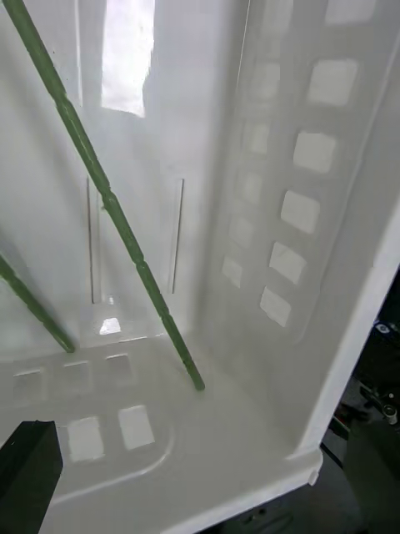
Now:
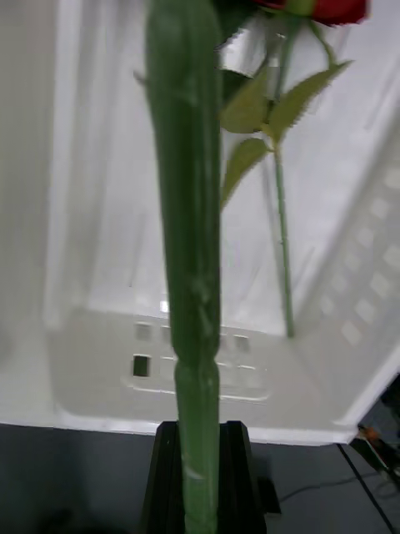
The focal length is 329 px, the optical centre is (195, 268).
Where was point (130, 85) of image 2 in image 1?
out of view
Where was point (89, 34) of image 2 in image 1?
out of view
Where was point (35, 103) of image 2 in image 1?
out of view
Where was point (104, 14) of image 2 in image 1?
out of view
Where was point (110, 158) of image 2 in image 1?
out of view
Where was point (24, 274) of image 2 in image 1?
out of view
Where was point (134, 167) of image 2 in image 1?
out of view
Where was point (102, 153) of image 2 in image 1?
out of view
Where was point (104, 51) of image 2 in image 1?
out of view
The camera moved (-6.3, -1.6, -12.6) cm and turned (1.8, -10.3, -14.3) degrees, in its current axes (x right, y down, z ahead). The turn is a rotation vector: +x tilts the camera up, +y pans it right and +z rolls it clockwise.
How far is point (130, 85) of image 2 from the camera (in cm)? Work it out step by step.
Same point in image 1: out of view, so can't triangulate
Depth by eye ≈ 22.6 cm
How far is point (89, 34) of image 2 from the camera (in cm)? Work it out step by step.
Same point in image 1: out of view, so can't triangulate
Depth by eye ≈ 20.8 cm
